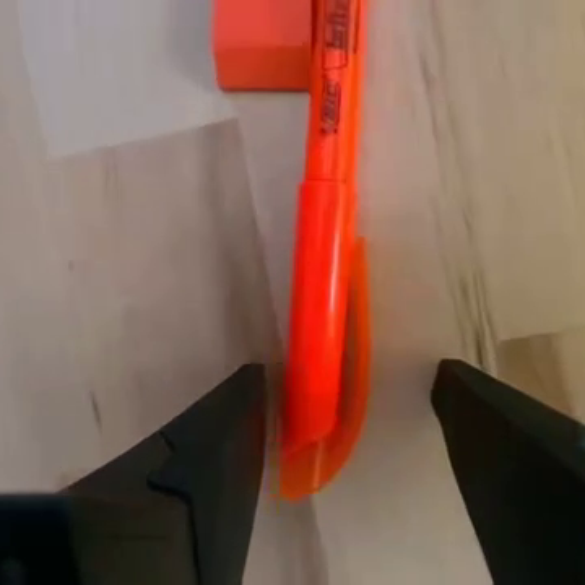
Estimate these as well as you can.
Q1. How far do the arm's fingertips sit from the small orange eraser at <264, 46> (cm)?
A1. 6.6

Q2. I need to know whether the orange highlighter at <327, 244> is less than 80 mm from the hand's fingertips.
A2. Yes

